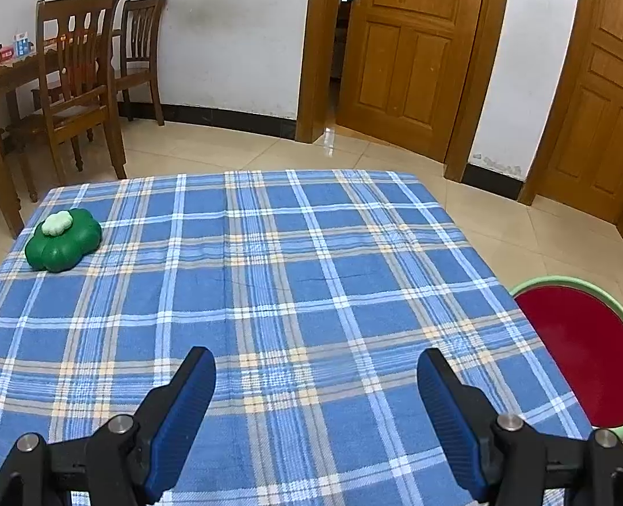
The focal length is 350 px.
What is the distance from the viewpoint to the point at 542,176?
162.6 cm

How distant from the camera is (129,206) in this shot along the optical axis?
40.1 centimetres

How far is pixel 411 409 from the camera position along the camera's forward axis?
22.8cm

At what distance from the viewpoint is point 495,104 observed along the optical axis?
150.0 centimetres

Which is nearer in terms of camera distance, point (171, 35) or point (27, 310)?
point (27, 310)

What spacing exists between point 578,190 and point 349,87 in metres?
1.621

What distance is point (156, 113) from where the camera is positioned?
2097 millimetres

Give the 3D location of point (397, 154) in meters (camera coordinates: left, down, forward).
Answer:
(-0.508, -0.590, 2.012)

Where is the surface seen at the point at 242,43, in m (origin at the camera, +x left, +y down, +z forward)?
(0.402, -1.201, 1.755)

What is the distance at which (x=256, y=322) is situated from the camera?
11.14 inches

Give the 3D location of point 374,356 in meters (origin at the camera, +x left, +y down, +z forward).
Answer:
(-0.048, 0.080, 0.263)

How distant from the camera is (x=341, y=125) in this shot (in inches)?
89.23

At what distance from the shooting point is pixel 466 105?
1.579 metres

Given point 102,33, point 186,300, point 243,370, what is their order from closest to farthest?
point 243,370, point 186,300, point 102,33

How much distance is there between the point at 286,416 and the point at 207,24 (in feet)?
7.170

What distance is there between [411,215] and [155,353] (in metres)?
0.331

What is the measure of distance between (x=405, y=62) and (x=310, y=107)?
63.4cm

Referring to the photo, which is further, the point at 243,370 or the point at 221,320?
the point at 221,320

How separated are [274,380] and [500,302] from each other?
0.762 feet

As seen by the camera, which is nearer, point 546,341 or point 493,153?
point 546,341

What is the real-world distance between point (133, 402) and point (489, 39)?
1.877 metres

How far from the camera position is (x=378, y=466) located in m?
0.194

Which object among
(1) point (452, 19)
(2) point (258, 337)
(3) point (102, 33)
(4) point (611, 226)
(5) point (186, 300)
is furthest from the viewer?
(4) point (611, 226)
